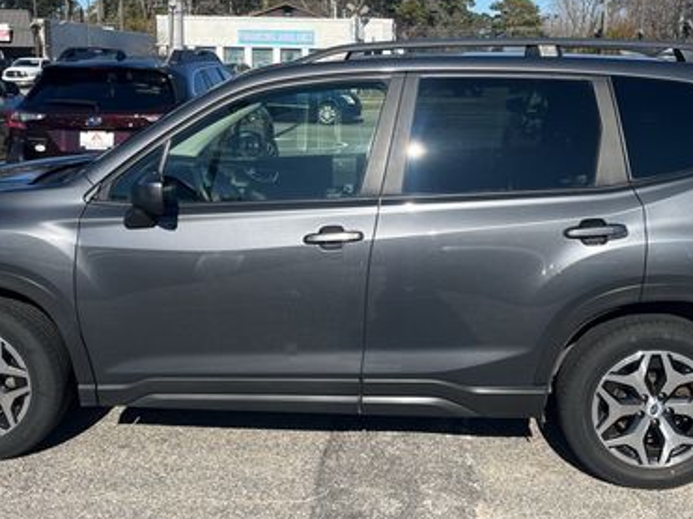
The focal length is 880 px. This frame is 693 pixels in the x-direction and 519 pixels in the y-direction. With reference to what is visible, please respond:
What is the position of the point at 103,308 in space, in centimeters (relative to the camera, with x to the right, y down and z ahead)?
(-100, 20, 366)

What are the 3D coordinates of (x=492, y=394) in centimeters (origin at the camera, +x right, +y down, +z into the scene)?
(60, 56, 364)

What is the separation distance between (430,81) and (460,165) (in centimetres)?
38

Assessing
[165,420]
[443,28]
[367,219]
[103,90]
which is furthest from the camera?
[443,28]

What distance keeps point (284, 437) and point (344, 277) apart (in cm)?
103

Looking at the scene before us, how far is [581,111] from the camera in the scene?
3646mm

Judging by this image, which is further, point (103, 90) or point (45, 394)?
point (103, 90)

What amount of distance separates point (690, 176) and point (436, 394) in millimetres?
1356

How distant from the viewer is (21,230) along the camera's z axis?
3.68 metres

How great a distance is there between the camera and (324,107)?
3.79 metres

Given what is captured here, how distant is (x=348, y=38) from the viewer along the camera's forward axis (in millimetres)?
47735

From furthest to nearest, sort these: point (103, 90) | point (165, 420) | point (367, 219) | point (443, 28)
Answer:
1. point (443, 28)
2. point (103, 90)
3. point (165, 420)
4. point (367, 219)

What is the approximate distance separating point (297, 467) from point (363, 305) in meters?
0.84

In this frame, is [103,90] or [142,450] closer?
[142,450]

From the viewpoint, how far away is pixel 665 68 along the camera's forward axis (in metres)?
3.67

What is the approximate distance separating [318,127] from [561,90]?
3.43 ft

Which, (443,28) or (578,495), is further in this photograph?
(443,28)

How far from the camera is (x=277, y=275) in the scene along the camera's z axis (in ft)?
11.7

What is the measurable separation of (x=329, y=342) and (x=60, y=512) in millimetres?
1242

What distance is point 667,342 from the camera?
11.7 feet

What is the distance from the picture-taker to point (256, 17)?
5092cm

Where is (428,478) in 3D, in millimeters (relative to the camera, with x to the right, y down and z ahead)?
(349, 931, 3766)

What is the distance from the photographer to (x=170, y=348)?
3687 millimetres
